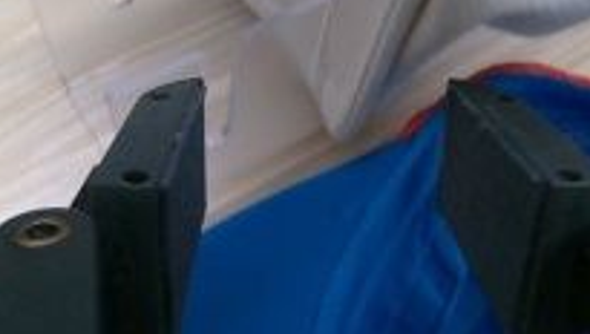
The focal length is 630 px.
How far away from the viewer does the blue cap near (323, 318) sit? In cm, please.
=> About 16.3 centimeters.
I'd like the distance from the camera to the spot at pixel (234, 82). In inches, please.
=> Roughly 6.8 inches.
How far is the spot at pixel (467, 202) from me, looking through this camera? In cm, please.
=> 10.3 centimeters, roughly.
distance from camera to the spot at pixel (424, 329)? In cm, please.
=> Close to 15.8 centimeters.
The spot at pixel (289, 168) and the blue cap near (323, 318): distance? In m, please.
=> The distance is about 0.066 meters.
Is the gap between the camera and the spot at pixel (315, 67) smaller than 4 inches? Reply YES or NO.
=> NO
